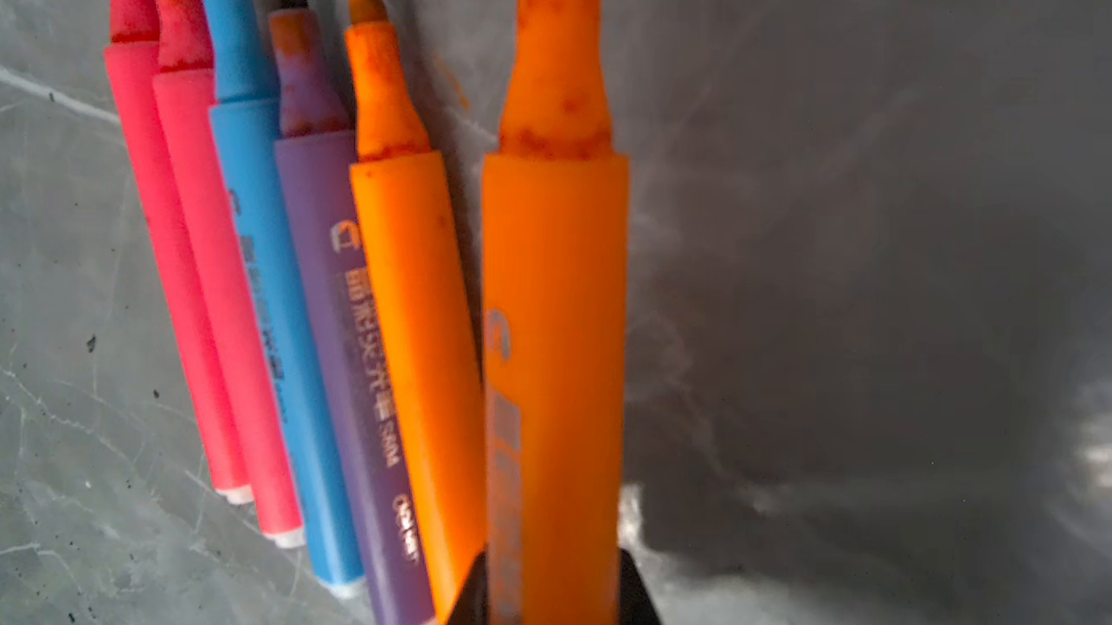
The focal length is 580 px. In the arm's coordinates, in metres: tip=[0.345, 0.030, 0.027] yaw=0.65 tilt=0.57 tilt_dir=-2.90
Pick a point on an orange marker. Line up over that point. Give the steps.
Orange marker: pixel (399, 179)
Spot straight below the gripper: (583, 521)
Gap right in the image ≈ -0.025 m
Gap up in the image ≈ 0.059 m
Image right, in the arm's axes = (cos(yaw), sin(yaw)) = (cos(0.65), sin(0.65)) = (0.796, 0.605)
Image up, in the arm's axes = (-sin(yaw), cos(yaw)) = (-0.605, 0.796)
Move = gap right × image right + gap up × image up = -0.025 × (0.796, 0.605) + 0.059 × (-0.605, 0.796) = (-0.056, 0.032) m
Goal = tip + move = (0.345, 0.030) + (-0.056, 0.032) = (0.289, 0.062) m
Length of the move = √((-0.056)² + 0.032²) = 0.064 m
Lined up already (within 0.02 m)? 0.064 ≥ 0.02, so no
